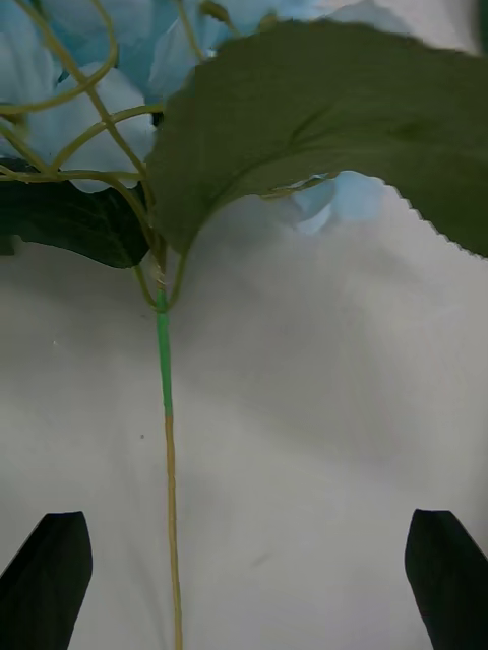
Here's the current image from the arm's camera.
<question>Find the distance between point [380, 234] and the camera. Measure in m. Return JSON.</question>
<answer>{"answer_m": 0.180}</answer>
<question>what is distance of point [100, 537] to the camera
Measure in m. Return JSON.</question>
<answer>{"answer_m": 0.161}</answer>
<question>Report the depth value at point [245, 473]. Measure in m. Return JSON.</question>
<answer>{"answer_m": 0.168}</answer>
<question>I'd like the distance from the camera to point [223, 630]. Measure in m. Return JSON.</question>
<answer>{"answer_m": 0.162}</answer>
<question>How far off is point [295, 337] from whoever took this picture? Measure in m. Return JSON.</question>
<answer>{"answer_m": 0.174}</answer>
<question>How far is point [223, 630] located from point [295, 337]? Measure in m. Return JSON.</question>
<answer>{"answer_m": 0.125}</answer>
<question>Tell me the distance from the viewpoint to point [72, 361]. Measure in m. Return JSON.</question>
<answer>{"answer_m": 0.165}</answer>
